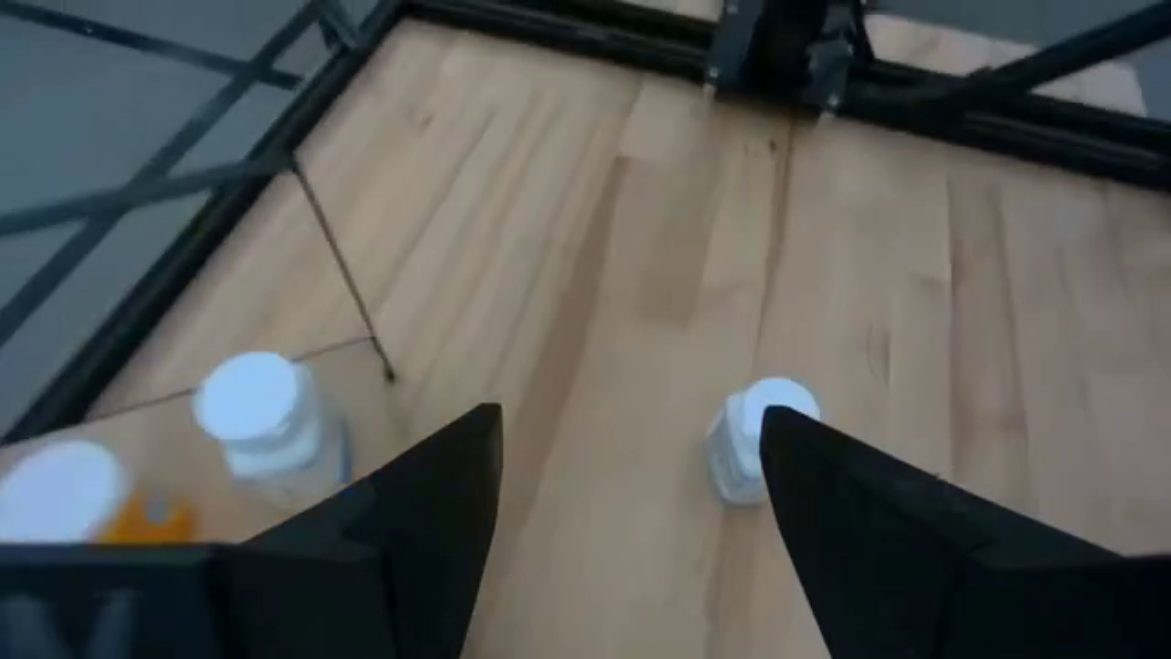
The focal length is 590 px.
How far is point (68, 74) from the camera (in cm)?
181.0
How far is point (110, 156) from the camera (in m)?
1.618
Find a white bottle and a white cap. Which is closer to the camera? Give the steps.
White bottle: at (734, 436), depth ≈ 30.8 cm
White cap: at (246, 403), depth ≈ 23.1 cm
Depths: 23.1 < 30.8
Closer: white cap
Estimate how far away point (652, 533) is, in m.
0.341
